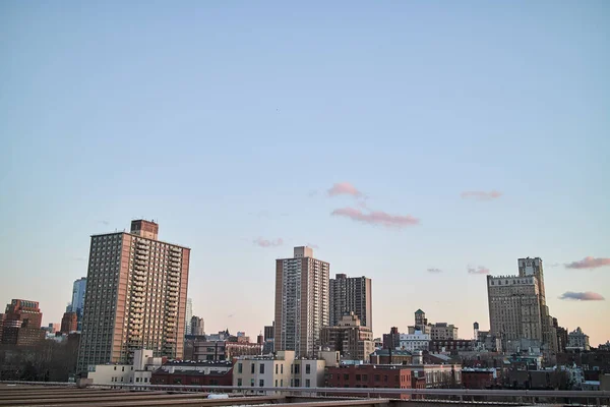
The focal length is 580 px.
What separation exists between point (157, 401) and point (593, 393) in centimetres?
2114

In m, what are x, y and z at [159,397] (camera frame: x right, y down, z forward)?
(-7.66, 10.17, 30.28)

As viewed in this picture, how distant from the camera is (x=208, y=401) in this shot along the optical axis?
90.1 feet

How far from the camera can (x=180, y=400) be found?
26703mm

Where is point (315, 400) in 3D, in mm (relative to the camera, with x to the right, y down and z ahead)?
(583, 10751, 31500)

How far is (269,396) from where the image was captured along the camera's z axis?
32.0 m

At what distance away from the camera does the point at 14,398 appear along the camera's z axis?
28.1m

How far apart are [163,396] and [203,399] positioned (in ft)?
14.6

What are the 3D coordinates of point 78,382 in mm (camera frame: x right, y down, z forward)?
(-17096, 13485, 43562)

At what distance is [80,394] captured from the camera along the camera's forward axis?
110 feet

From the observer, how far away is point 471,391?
30.2 meters

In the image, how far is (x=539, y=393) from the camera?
1164 inches

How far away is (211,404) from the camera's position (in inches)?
1073

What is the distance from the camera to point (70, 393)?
34.4 meters
